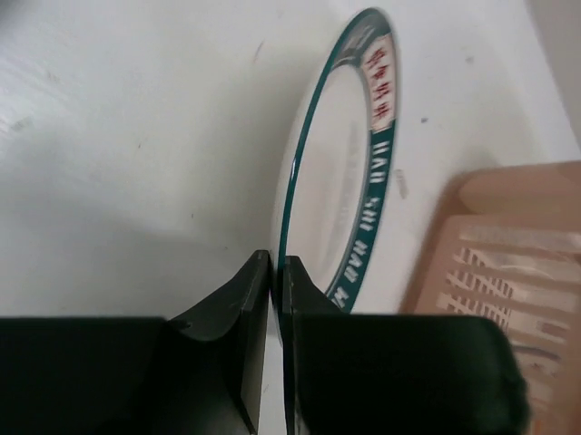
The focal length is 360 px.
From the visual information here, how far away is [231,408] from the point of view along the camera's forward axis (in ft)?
0.218

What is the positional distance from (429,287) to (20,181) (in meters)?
0.316

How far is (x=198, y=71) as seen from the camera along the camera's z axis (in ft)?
0.662

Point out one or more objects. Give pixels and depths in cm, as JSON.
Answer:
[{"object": "small round white blue-rimmed plate", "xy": [336, 181], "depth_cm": 25.8}]

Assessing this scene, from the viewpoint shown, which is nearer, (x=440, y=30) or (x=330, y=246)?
(x=330, y=246)

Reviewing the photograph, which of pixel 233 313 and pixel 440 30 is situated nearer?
pixel 233 313

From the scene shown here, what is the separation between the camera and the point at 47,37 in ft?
0.521

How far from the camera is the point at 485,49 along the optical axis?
39.2cm

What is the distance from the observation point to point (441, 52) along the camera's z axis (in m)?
0.343

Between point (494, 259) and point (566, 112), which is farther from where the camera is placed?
point (566, 112)

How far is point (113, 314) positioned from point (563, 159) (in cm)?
68.7

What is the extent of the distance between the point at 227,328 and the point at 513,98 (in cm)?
50.9

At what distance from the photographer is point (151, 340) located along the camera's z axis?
0.108 feet

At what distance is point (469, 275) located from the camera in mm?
305

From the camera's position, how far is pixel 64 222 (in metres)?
0.170

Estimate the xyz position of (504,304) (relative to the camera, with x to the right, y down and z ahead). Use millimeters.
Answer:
(165, 64, 273)

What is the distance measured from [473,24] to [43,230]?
42.8 centimetres

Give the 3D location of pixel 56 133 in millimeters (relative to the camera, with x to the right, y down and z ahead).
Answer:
(-109, -41, 165)
